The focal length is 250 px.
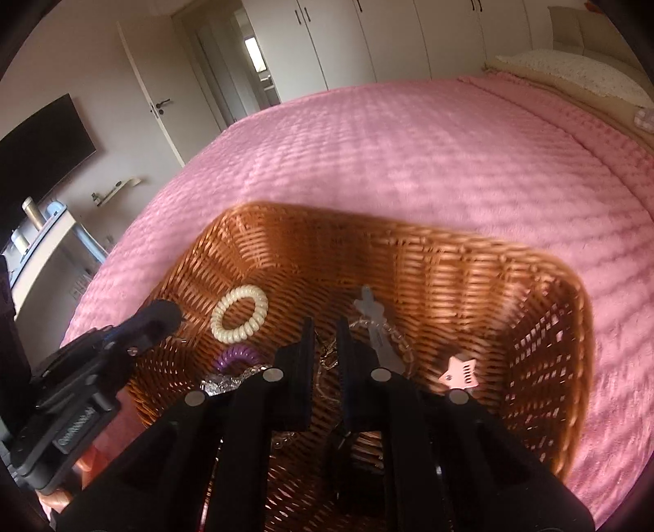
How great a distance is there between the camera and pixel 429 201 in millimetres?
248

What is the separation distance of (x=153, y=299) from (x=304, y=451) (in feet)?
0.524

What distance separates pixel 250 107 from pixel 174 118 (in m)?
1.771

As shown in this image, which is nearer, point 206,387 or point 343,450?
point 343,450

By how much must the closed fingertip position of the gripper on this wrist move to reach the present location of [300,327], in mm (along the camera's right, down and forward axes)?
(-19, 7, 47)

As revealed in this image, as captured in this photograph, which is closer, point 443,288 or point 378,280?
point 443,288

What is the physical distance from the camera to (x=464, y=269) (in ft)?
0.437

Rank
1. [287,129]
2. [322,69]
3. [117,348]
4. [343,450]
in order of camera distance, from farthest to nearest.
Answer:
[322,69] > [287,129] > [343,450] > [117,348]

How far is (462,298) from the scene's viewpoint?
0.465ft

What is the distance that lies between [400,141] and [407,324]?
327 millimetres

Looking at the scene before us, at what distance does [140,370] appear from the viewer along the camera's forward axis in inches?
5.21

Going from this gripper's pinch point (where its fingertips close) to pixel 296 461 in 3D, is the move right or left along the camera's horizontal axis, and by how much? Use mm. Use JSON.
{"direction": "left", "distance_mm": 19}

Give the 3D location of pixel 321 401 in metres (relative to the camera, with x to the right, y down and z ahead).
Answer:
(-0.002, 0.080, 0.135)

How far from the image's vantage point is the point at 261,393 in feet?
0.226

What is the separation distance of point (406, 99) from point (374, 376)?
2.429ft

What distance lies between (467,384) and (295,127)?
658 millimetres

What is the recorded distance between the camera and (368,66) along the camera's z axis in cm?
131.6

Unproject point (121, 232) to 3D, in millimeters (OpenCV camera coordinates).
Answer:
(-1403, -233, 1301)

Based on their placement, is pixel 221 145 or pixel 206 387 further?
pixel 221 145

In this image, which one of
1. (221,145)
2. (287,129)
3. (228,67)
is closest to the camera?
(287,129)

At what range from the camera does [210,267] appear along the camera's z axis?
208mm

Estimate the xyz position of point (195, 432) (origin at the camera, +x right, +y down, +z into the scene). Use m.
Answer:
(-0.035, 0.045, 0.050)

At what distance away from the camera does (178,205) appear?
0.454 metres

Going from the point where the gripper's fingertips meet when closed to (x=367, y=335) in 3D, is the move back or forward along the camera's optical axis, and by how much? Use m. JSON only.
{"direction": "forward", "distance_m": 0.020}

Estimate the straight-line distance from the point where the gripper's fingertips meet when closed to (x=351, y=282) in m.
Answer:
0.064

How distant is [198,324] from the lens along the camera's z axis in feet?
0.639

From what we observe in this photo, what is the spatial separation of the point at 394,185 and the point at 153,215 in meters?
0.521
